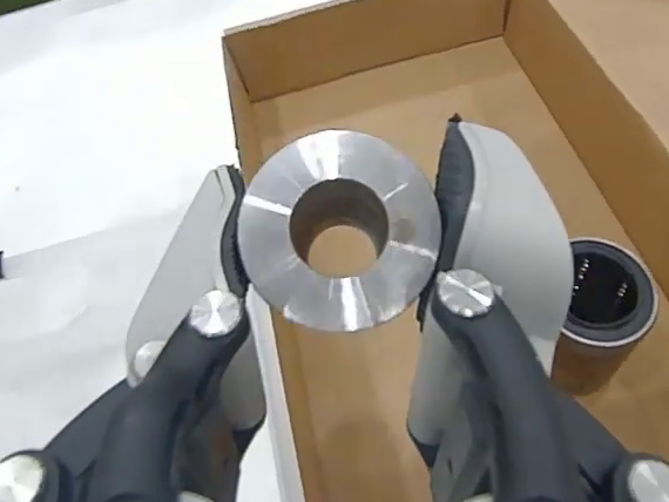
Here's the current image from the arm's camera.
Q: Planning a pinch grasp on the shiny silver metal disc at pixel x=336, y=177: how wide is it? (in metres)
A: 0.038 m
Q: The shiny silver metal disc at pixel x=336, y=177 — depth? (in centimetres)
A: 10.7 cm
